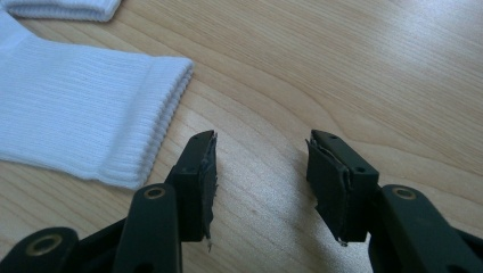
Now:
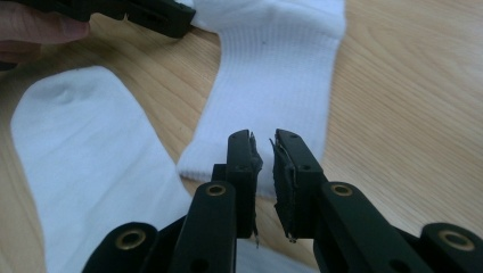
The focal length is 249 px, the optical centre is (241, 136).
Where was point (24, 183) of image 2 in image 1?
out of view
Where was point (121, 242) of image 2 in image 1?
on the gripper
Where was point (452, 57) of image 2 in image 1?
out of view
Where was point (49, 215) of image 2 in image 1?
out of view
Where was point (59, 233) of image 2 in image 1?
out of view
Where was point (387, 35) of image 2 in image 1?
out of view
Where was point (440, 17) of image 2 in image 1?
out of view
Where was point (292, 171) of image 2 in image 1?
on the gripper
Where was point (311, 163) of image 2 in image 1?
on the gripper
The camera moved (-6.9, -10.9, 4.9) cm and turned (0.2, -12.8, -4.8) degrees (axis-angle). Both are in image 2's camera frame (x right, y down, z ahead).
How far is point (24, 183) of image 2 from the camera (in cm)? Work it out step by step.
Same point in image 1: out of view, so can't triangulate
Depth ≈ 15.6 cm
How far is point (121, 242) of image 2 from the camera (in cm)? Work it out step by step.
Same point in image 1: it moves with the camera, so can't triangulate
Depth ≈ 5.3 cm
